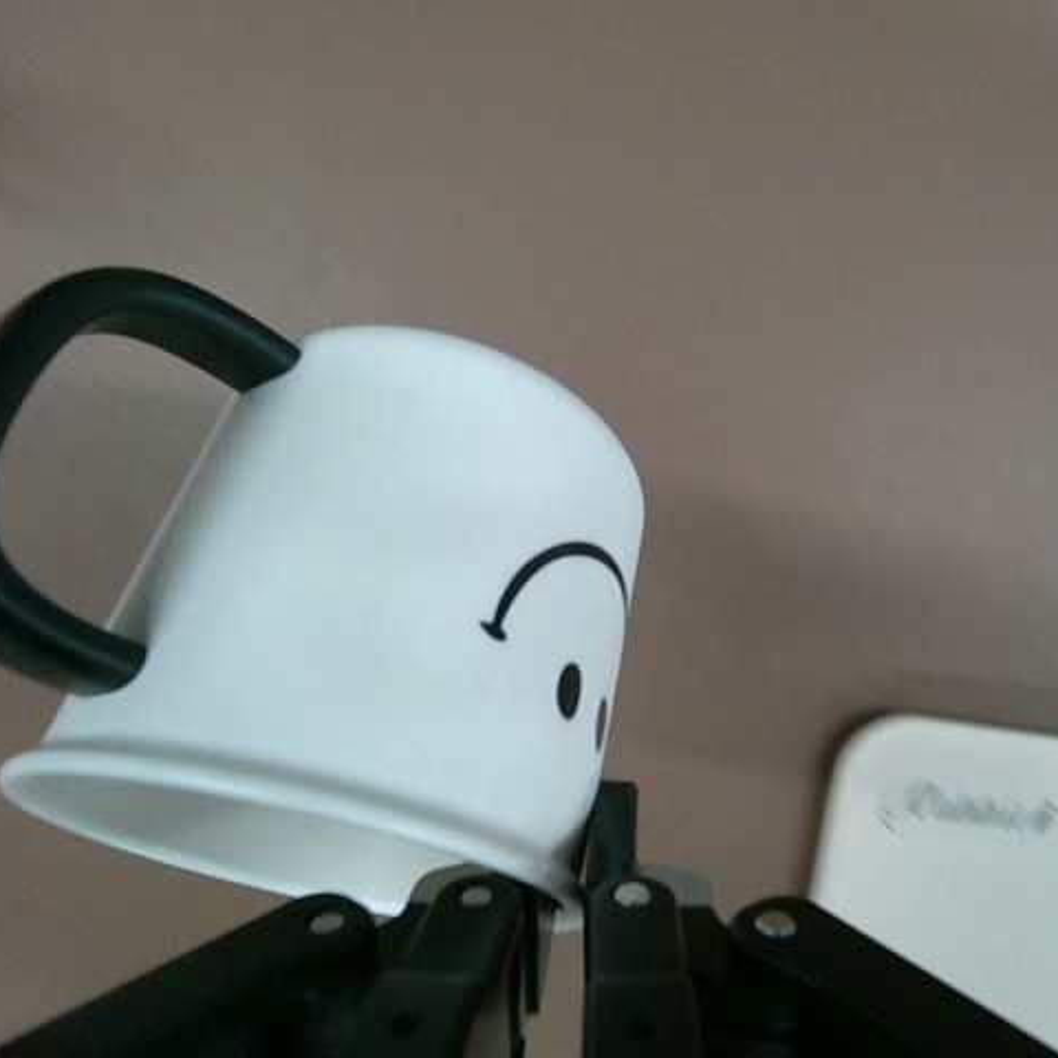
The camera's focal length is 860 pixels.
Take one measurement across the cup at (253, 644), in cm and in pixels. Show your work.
True size ≈ 9.7 cm
Edge pixels: (207, 874), (315, 335)
Size in the image = √((315 - 207)² + (874 - 335)²) = 550 px
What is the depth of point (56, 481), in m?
0.396
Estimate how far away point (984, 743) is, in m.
0.417
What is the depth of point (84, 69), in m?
0.380
